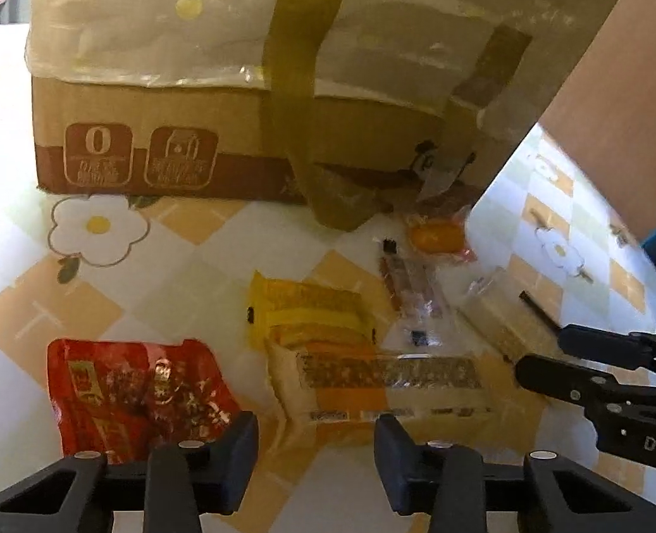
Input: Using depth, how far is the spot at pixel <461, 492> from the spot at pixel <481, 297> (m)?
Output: about 0.212 m
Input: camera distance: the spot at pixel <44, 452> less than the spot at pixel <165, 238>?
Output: yes
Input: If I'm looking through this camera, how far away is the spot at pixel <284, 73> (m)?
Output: about 0.209 m
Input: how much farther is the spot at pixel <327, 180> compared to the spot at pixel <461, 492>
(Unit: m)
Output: about 0.166 m
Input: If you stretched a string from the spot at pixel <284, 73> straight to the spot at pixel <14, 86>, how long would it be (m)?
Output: about 0.235 m
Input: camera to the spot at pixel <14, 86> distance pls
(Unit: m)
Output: about 0.286 m
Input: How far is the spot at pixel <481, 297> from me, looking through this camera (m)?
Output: about 0.277 m
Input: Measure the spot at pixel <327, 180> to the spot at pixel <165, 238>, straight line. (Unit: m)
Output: about 0.092 m
